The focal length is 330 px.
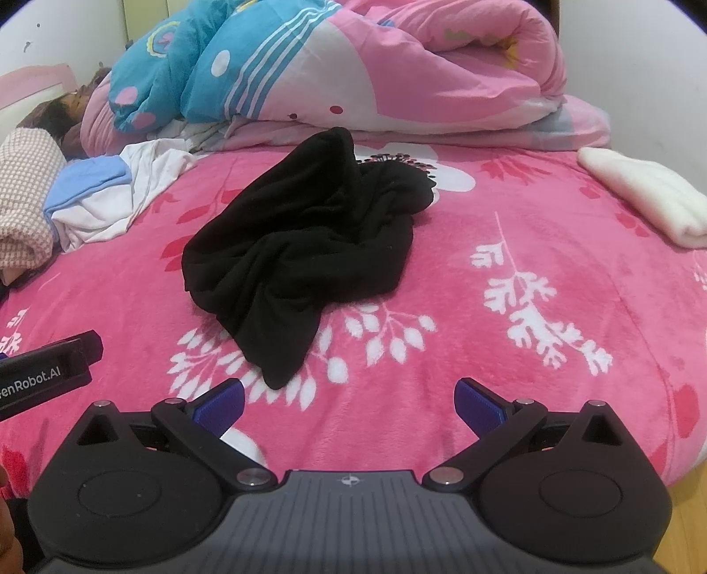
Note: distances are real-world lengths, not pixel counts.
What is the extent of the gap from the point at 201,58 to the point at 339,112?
0.335 meters

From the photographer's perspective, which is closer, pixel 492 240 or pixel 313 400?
pixel 313 400

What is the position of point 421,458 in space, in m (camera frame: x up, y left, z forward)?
(-0.084, -0.038, 0.163)

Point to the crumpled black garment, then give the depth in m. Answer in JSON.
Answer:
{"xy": [305, 247], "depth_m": 0.236}

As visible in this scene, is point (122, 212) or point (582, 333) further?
point (122, 212)

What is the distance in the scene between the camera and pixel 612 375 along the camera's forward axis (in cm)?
18.2

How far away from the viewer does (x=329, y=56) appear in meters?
0.378

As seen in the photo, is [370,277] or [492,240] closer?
[370,277]

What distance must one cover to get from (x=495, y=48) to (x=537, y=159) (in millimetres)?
231

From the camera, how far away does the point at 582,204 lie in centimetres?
37.4

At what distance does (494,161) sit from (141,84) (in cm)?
73.7

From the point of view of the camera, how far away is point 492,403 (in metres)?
0.102

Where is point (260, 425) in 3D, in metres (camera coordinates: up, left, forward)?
(-0.074, 0.054, 0.185)

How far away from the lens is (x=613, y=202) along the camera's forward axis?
0.381 meters

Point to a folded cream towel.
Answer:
[644,193]

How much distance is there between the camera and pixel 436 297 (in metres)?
0.251

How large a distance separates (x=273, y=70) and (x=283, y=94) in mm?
47

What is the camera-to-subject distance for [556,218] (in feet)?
1.117

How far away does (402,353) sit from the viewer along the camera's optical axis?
0.216 metres
